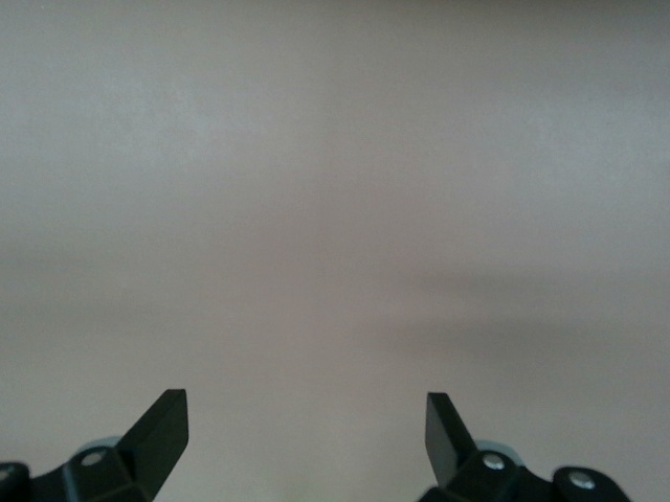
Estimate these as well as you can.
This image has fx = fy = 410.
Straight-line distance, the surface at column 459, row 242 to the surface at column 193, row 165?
approximately 38.5 centimetres
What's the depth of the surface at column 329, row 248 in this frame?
approximately 57.5 centimetres
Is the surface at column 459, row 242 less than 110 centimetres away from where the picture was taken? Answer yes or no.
yes
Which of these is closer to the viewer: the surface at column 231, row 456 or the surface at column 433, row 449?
the surface at column 433, row 449
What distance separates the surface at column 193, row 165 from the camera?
approximately 55.6 centimetres
